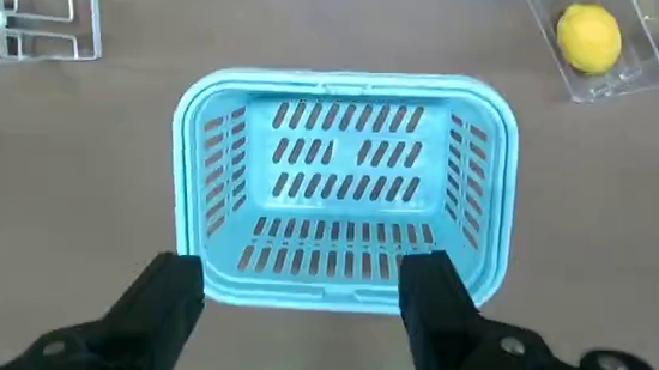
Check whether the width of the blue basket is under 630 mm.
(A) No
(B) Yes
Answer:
B
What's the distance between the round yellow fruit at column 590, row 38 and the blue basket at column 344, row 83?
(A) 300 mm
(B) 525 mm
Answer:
A
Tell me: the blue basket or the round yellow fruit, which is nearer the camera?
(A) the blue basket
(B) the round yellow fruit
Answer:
A
